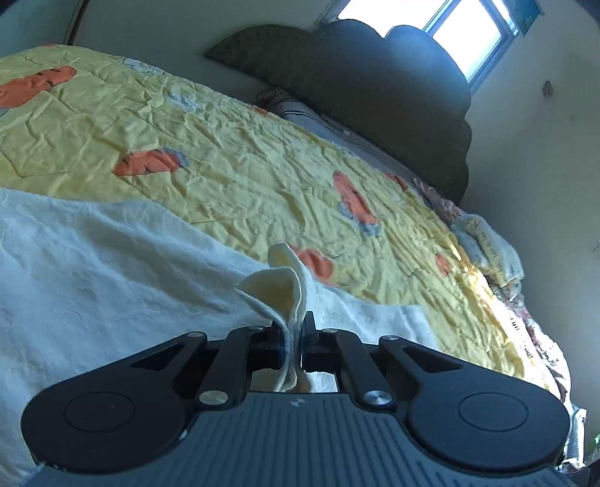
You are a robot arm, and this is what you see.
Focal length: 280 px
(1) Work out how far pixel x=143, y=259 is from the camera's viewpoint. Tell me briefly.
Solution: It's 16.2 centimeters away.
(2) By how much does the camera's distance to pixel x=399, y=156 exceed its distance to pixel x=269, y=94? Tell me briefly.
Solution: Just about 47.5 centimeters.
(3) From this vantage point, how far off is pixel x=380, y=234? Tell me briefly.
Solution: Its depth is about 46.8 centimeters.
